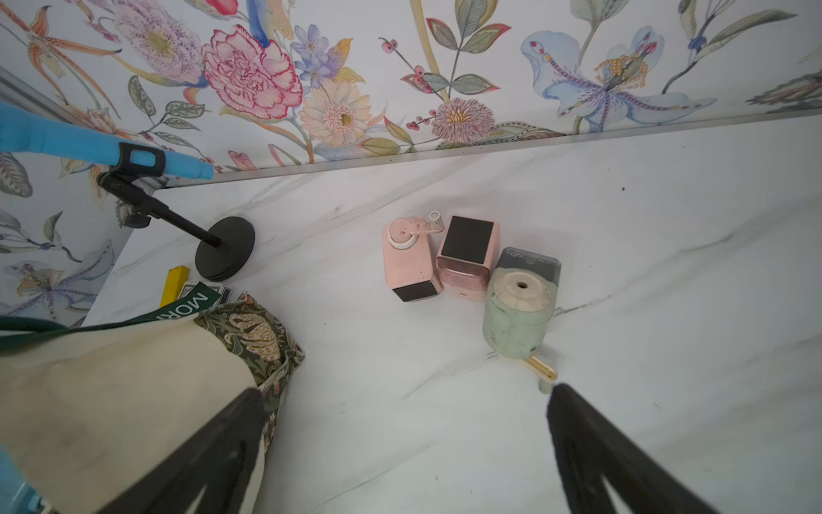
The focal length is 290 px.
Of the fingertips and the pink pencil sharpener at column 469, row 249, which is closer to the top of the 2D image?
the pink pencil sharpener at column 469, row 249
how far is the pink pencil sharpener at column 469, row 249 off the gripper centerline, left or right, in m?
right: 0.064 metres
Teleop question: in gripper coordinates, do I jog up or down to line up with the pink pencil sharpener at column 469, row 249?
down
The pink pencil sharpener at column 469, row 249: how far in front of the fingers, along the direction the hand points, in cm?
18.7 centimetres
